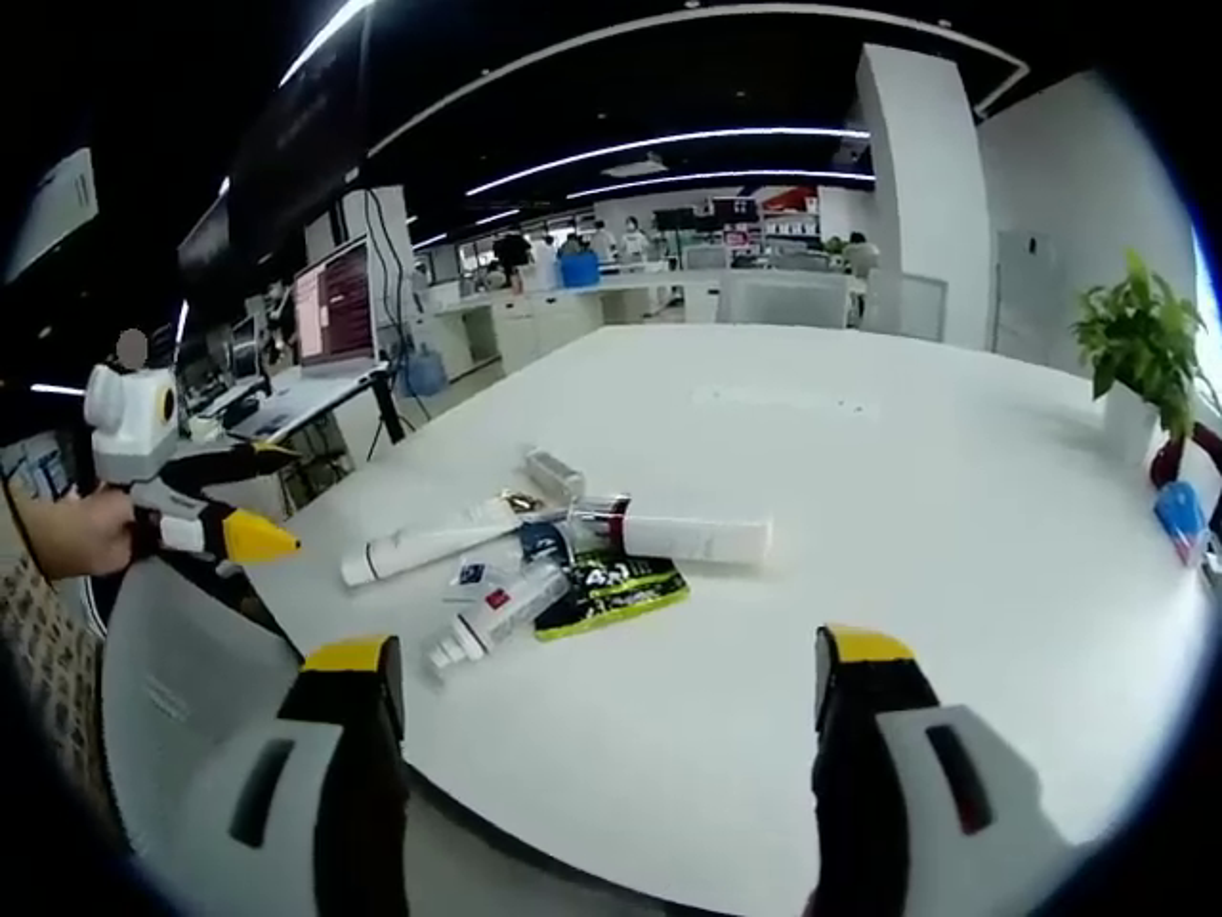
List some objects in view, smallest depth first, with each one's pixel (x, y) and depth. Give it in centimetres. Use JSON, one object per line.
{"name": "white tube", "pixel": [484, 623], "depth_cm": 24.8}
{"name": "black yellow packet", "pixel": [610, 587], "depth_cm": 29.8}
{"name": "white tube", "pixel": [629, 528], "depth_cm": 31.6}
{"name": "white tube", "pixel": [382, 558], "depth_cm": 32.6}
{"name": "computer monitor", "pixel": [335, 323], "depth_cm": 60.7}
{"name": "gray chair", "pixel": [789, 298], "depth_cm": 113.5}
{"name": "gray chair", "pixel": [896, 302], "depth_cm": 135.1}
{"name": "blue plastic object", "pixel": [575, 270], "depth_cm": 280.9}
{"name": "gray chair", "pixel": [812, 262], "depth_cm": 330.7}
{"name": "blue plastic object", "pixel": [422, 373], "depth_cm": 337.3}
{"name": "gray chair", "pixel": [695, 256], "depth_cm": 339.5}
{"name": "computer monitor", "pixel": [730, 211], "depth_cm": 425.4}
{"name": "computer monitor", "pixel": [674, 218], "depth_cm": 467.2}

